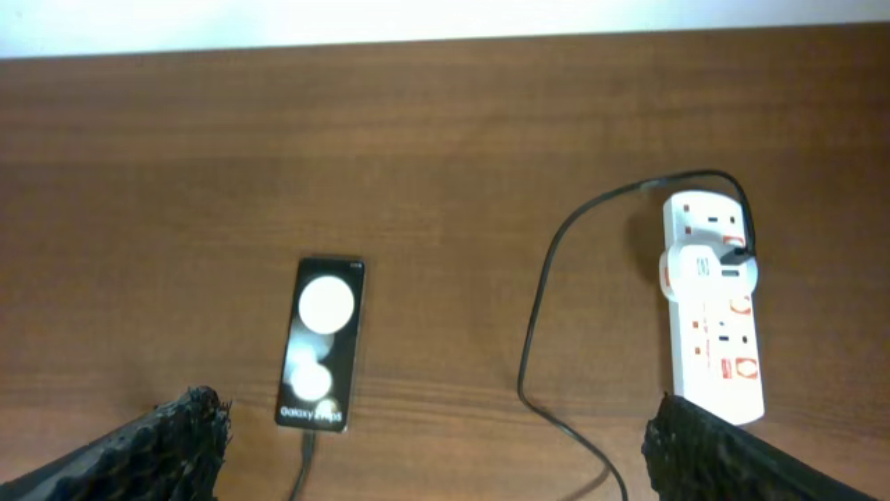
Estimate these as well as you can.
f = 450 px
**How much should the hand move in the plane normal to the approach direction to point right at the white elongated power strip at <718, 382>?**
You'd move 9.3 in to the right and 7.5 in down.

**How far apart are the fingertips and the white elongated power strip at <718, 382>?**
15.0 in.

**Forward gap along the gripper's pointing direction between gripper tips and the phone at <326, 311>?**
Looks like 12.2 in.

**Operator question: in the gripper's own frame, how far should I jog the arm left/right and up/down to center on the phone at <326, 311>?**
In gripper coordinates, pointing the fingers straight at the phone at <326, 311> calls for a shift of 4.6 in to the left and 6.7 in down.

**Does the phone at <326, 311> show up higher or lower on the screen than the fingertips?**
In the photo, the phone at <326, 311> appears higher than the fingertips.

